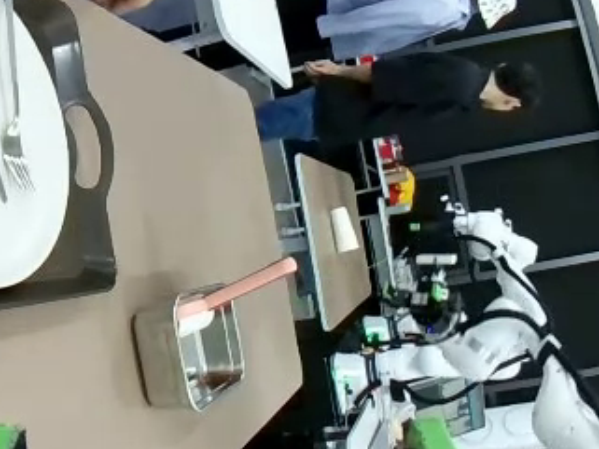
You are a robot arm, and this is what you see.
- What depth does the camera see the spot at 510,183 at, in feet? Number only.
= 12.7
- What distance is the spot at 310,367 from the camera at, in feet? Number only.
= 6.9
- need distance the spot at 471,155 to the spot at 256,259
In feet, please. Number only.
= 9.9
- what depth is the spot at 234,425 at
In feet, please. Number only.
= 3.0
